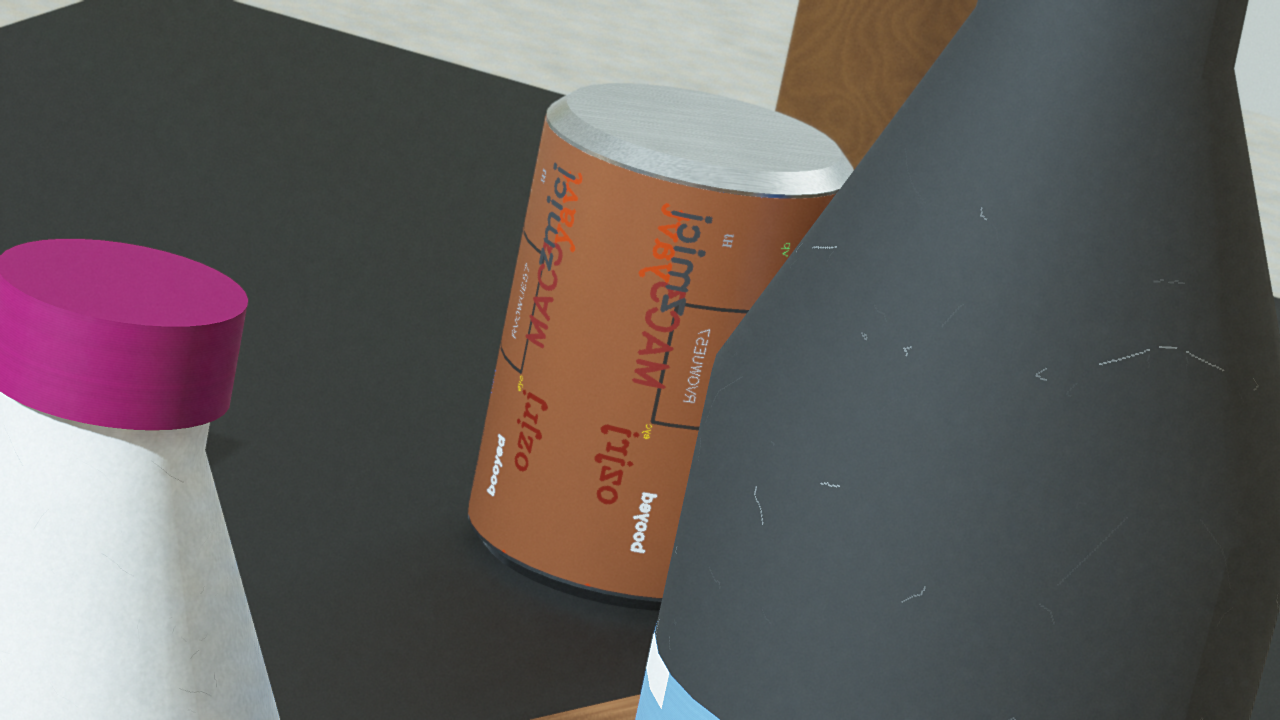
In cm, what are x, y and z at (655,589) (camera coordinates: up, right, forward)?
(-5.4, 0.4, 89.5)

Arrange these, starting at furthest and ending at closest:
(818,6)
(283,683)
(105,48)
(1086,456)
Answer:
1. (818,6)
2. (105,48)
3. (283,683)
4. (1086,456)

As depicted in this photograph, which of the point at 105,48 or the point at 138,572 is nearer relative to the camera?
the point at 138,572

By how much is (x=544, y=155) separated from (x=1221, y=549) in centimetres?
45.4

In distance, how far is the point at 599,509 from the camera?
34.98 inches

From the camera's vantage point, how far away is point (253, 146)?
120.5 cm

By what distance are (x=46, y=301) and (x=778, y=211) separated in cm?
44.1

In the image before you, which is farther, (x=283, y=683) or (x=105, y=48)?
(x=105, y=48)

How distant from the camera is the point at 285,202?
115.5cm

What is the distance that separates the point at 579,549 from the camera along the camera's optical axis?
892 millimetres

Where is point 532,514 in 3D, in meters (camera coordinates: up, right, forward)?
(-0.036, -0.025, 0.896)

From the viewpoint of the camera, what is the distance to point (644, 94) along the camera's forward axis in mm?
914

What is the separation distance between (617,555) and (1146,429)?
45.3 centimetres

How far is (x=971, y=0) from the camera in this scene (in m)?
3.171

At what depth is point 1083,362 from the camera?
44.3 centimetres

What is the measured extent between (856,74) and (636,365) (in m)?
2.361

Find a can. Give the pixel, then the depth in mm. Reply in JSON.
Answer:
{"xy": [631, 321], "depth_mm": 874}

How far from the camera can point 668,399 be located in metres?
0.879
